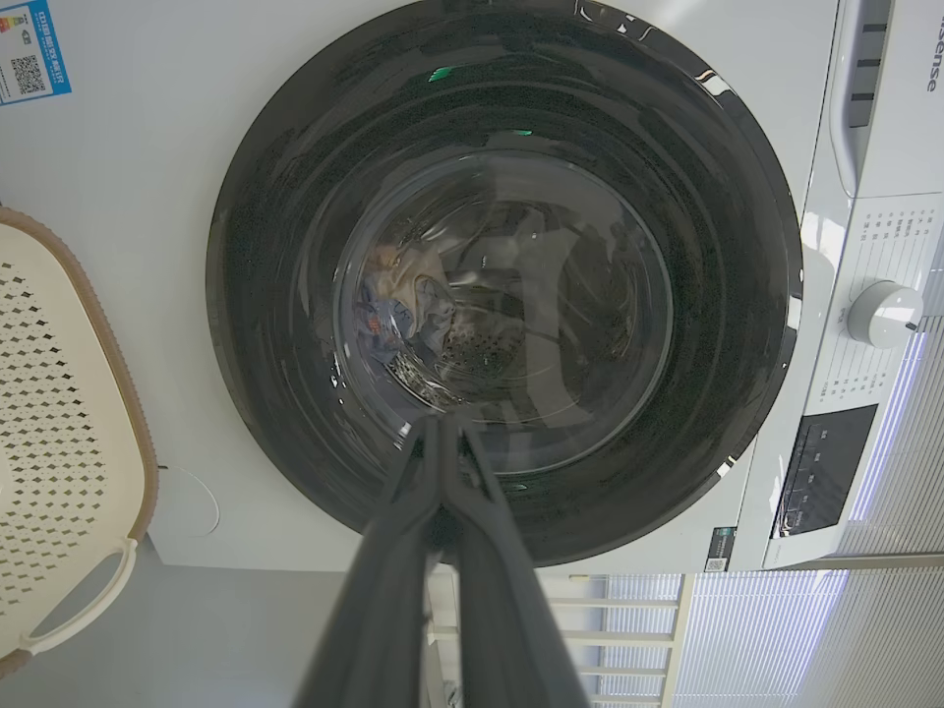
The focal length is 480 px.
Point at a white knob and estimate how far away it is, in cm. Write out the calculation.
Position in the image: (884, 314)
Edges: (852, 302), (917, 326)
Apparent size = √((917 − 852)² + (326 − 302)²) = 69 px
Actual size ≈ 5.4 cm
Depth = focal length × actual size ÷ apparent size = 480 × 5.4 ÷ 69 = 37.6 cm
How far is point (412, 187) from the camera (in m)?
0.37
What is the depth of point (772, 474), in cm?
42.7
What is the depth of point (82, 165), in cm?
38.0
